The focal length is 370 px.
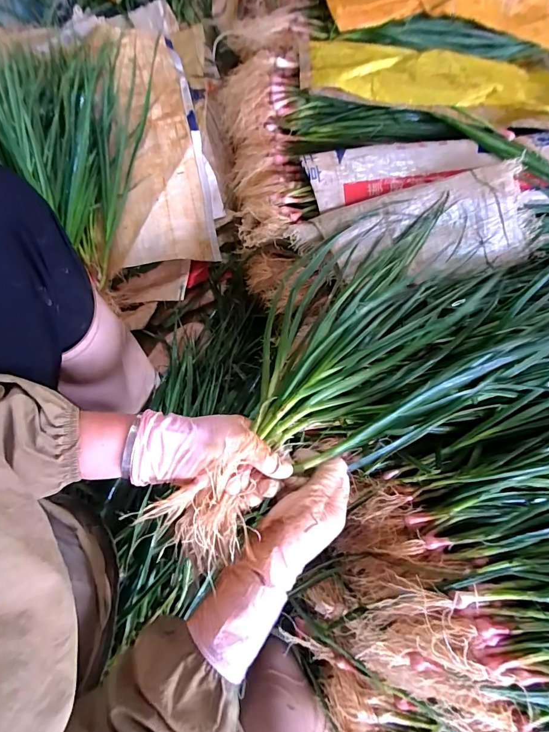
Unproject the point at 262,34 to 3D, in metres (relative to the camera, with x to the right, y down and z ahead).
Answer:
(-0.028, -0.733, 0.767)

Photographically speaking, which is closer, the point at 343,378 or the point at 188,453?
the point at 188,453

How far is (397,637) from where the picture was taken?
1.501 ft

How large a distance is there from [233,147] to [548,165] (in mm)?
561

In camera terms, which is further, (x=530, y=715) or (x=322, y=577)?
(x=322, y=577)

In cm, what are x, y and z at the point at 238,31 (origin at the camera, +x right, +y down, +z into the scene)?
(-8.4, -76.8, 79.3)

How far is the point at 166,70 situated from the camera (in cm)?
73.9

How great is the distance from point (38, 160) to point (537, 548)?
0.96 meters

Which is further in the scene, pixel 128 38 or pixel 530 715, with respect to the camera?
pixel 128 38

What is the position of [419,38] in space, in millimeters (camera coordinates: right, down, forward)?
(294, -671, 730)

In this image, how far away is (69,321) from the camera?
0.37 metres

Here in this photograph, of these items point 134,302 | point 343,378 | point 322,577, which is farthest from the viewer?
point 134,302

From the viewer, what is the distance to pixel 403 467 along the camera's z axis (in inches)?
20.93

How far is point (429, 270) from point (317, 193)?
214 mm

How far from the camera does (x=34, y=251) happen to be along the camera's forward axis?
1.015 feet

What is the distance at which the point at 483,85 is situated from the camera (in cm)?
61.4

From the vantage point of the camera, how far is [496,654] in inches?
17.35

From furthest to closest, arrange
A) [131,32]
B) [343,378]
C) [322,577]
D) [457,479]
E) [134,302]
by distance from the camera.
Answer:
[131,32]
[134,302]
[322,577]
[457,479]
[343,378]

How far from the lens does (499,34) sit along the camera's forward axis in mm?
749

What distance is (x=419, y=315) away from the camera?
527 millimetres

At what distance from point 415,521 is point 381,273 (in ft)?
1.11

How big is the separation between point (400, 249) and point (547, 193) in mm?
257

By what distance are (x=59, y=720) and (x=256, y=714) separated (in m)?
0.40
